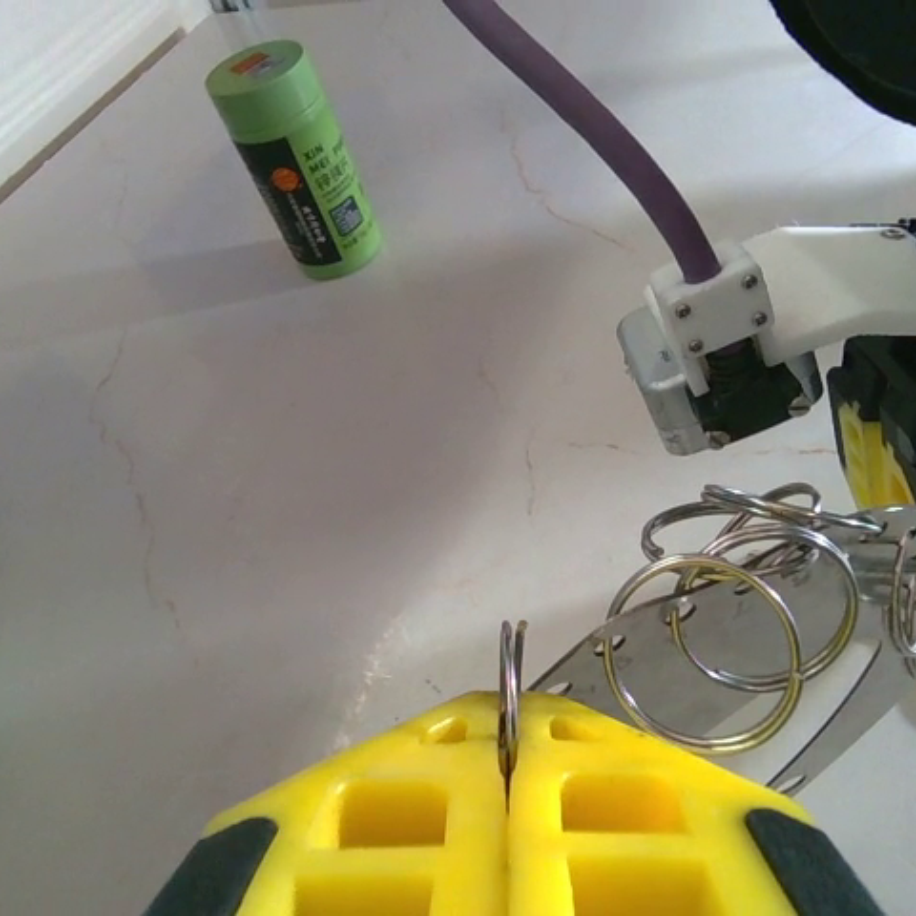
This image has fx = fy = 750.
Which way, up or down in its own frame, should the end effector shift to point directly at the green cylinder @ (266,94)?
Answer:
up
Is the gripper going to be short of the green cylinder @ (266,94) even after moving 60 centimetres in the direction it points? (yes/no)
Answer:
No.
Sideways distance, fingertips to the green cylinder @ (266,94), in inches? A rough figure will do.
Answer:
left by 4
